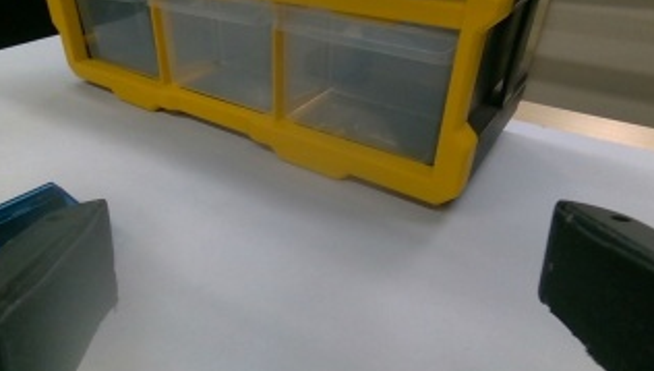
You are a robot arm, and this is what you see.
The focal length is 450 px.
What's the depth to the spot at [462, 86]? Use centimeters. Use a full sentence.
From the lens, the spot at [462, 86] is about 24.0 centimeters away.
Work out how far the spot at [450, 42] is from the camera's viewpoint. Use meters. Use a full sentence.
The camera sees the spot at [450, 42] at a depth of 0.232 meters.
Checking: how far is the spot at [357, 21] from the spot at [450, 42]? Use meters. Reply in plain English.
Straight-line distance, the spot at [357, 21] to the spot at [450, 42]: 0.054 meters.
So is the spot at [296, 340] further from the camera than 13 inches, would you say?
no
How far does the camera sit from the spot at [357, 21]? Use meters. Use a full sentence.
The spot at [357, 21] lies at roughly 0.254 meters from the camera.
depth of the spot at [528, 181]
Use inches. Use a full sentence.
From the lens, the spot at [528, 181] is about 12.6 inches away.
